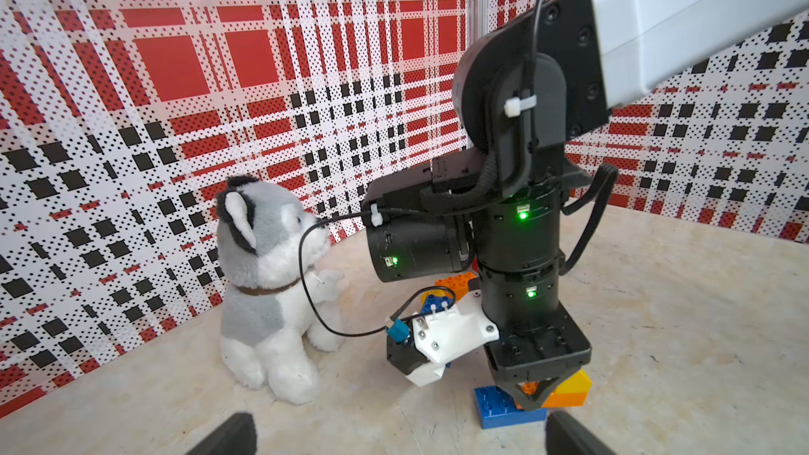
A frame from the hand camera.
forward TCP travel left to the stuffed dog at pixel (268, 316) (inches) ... 8
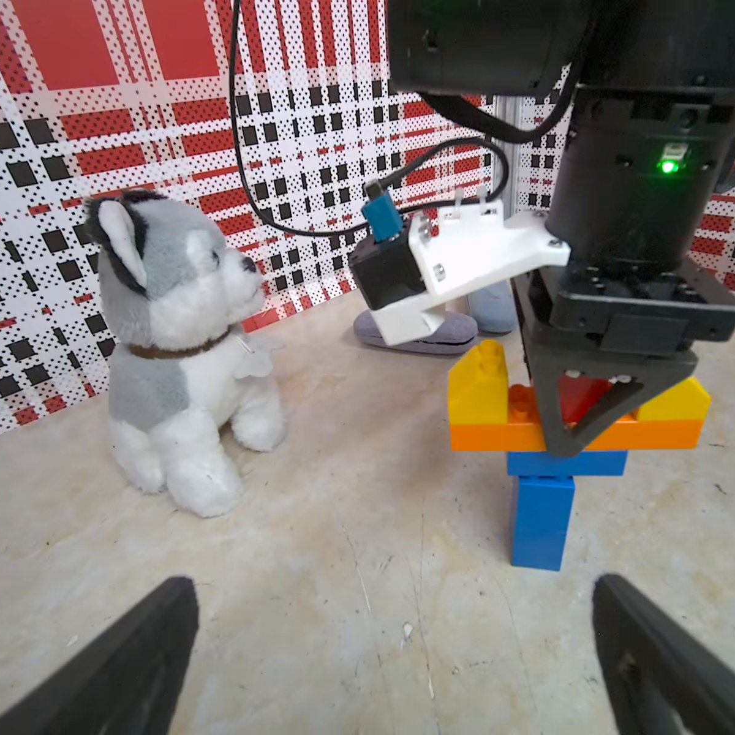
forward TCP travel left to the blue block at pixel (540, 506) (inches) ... 5
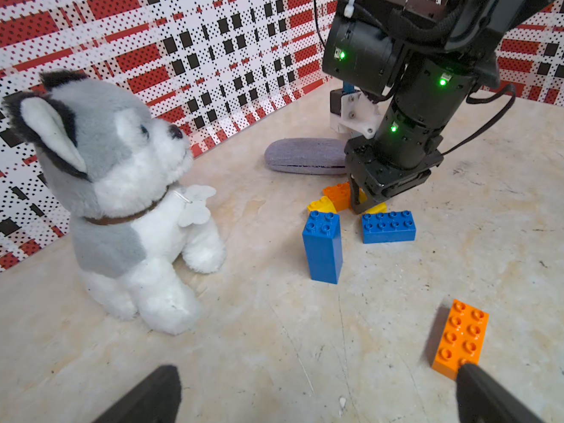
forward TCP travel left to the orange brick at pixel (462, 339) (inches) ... 5
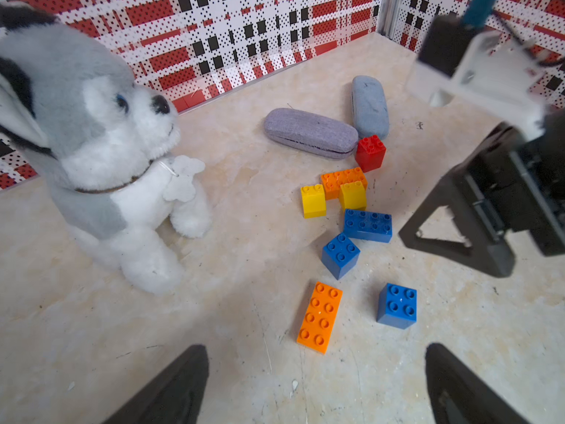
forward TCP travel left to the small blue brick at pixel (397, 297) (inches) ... 5
